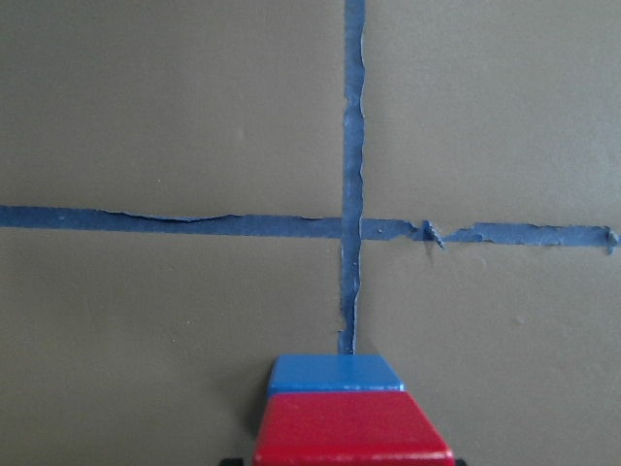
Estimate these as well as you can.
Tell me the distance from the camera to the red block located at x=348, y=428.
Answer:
Around 128 millimeters
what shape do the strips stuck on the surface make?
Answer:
they make a cross.
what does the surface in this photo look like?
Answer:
it's a plain brownish-grey flat surface.
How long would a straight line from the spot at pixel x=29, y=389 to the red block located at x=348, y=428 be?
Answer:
Around 159 millimeters
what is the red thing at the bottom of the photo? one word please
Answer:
block
